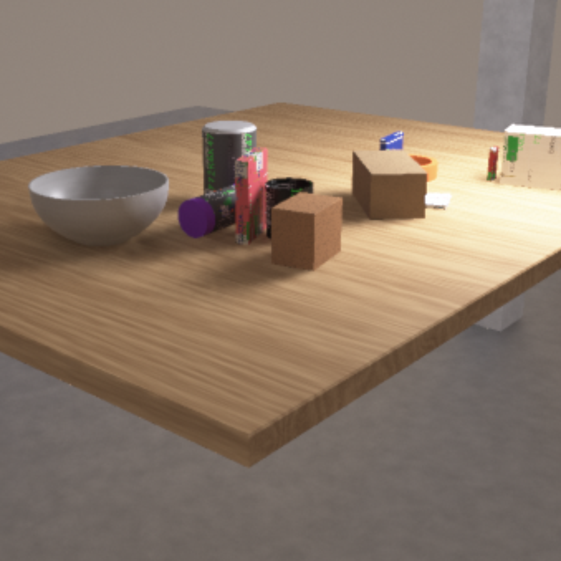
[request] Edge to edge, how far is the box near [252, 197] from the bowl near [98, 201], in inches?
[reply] roughly 3.4 inches
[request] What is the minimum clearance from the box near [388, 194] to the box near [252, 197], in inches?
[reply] roughly 5.5 inches
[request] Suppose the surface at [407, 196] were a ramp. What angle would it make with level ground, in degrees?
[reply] roughly 90 degrees
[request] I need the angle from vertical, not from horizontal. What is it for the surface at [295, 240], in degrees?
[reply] roughly 0 degrees
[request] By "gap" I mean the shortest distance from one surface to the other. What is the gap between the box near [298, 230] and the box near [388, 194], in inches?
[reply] roughly 5.4 inches
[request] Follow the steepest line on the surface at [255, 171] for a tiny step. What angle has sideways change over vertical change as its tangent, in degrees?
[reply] roughly 0 degrees
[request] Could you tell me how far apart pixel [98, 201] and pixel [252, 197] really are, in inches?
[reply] roughly 7.3 inches
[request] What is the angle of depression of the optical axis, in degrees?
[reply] roughly 21 degrees
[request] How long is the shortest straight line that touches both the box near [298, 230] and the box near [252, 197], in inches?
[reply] roughly 2.2 inches
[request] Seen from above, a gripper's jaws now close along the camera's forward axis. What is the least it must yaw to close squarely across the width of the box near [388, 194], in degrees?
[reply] roughly 84 degrees
